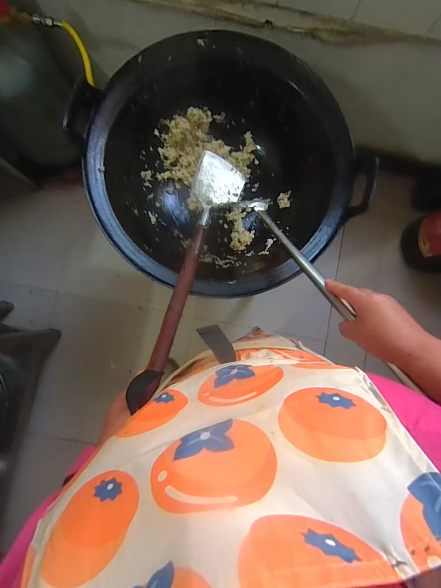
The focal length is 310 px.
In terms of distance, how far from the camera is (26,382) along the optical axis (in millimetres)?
1173

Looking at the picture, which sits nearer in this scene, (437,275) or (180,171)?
(180,171)

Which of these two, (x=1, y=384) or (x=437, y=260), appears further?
(x=437, y=260)

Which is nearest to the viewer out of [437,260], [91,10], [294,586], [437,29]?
[294,586]

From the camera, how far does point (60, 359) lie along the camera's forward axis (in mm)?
1356

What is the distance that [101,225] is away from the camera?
658 millimetres

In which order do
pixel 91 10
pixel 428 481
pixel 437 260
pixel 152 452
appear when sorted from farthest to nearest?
pixel 437 260, pixel 91 10, pixel 152 452, pixel 428 481

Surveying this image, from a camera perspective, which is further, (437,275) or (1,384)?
(437,275)

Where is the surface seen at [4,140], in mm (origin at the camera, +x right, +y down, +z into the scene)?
(-799, -569, 1137)

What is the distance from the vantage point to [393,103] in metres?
1.052

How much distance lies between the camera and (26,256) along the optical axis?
1.271 m

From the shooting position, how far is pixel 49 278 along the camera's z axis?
1.317 meters

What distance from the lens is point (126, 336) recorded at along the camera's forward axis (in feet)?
4.544

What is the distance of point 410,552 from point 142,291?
1.312 meters

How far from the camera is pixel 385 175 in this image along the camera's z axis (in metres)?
1.302

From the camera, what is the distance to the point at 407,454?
7.05 inches

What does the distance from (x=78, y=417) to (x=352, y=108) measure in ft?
5.251

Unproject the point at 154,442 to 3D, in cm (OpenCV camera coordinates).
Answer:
(-4.8, 10.7, 22.1)

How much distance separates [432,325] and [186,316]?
3.635 feet

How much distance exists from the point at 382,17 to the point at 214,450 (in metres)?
1.064

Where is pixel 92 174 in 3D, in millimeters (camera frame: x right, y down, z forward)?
(-278, -260, 669)

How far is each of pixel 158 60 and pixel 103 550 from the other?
0.849 meters

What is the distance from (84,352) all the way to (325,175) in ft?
3.939
